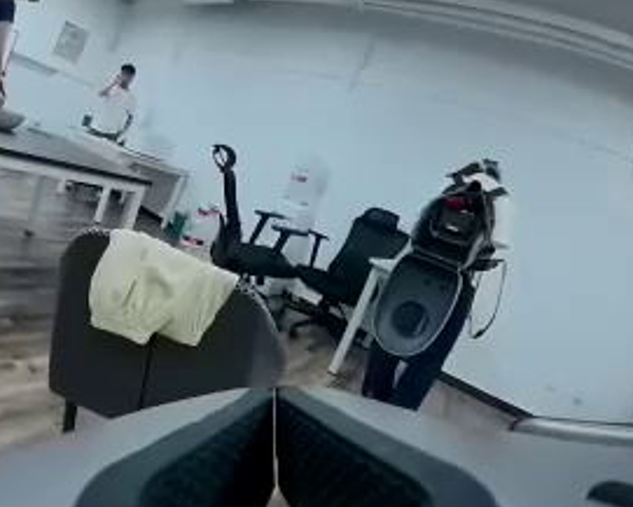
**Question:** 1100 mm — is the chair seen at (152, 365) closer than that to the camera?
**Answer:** yes

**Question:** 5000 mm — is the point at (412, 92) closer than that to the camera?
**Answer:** yes

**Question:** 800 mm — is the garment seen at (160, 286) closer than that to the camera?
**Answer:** yes

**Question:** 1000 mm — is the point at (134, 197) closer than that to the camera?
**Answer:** no

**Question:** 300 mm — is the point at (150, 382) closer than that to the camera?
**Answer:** no

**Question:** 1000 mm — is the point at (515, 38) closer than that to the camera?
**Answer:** no

